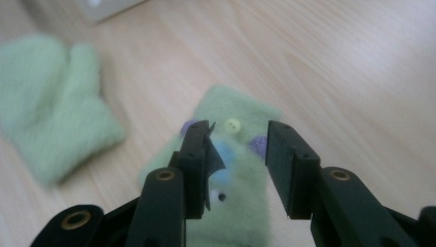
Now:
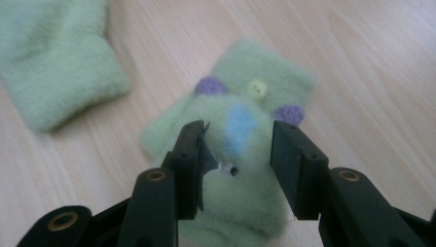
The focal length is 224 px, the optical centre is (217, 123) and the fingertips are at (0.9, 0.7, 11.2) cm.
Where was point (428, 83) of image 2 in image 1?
[373, 102]
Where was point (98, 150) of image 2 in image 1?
[100, 194]
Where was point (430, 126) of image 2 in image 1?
[382, 137]
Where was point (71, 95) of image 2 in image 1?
[75, 147]
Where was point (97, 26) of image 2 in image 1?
[93, 88]
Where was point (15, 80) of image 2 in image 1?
[26, 142]
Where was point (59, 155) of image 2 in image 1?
[66, 205]
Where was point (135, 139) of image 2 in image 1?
[133, 180]
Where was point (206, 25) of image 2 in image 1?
[185, 74]
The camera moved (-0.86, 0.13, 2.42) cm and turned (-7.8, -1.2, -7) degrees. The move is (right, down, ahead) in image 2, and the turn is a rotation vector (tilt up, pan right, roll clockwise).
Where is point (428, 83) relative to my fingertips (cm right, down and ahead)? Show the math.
In image 1: (373, 102)
Lens distortion: small
With the camera's turn undone = (373, 102) rotated by (7.8, 1.2, 7) degrees = (386, 90)
Disparity in x = 386 - 428 = -42 px
Pixels from centre = 386 - 217 = 169 px
Depth = (focal length · move right - pixels from centre · move ahead) / disparity = (224 · (-0.86) - 169 · 2.42) / (-42) = (-192.64 - 408.98) / (-42) = -601.62 / (-42) = 14.3 cm
Right of the camera = (x - centre x) · depth / focal length = (428 - 217) · 14.3 / 224 = 13.5 cm
Down from the camera = (y - centre y) · depth / focal length = (83 - 123) · 14.3 / 224 = -2.6 cm
From the fingertips = (right, down, depth) - fingertips = (13.5, -2.6, 14.3) - (0.9, 0.7, 11.2) = (12.6, -3.3, 3.1) cm
Would the fingertips close on that exact spot? no
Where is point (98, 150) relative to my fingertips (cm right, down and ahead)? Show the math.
In image 1: (100, 194)
Lens distortion: small
With the camera's turn undone = (100, 194) rotated by (7.8, 1.2, 7) degrees = (103, 147)
Disparity in x = 103 - 98 = 5 px, too small to triangulate
Estimated depth ≈ 12.9 cm
Right of the camera = (x - centre x) · depth / focal length = (98 - 217) · 12.9 / 224 = -6.9 cm
Down from the camera = (y - centre y) · depth / focal length = (150 - 123) · 12.9 / 224 = 1.6 cm
From the fingertips = (right, down, depth) - fingertips = (-6.9, 1.6, 12.9) - (0.9, 0.7, 11.2) = (-7.8, 0.9, 1.7) cm
Would the fingertips close on that exact spot? no
